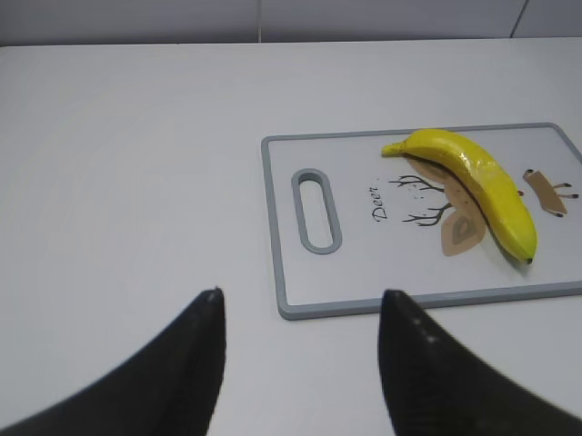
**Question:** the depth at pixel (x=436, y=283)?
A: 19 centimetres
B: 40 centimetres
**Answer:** B

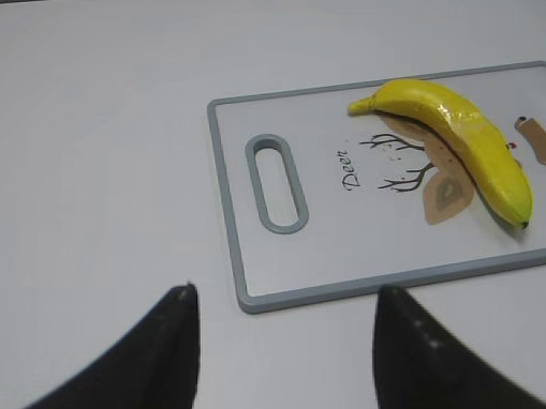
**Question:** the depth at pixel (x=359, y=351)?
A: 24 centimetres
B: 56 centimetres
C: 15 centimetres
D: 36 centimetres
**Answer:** D

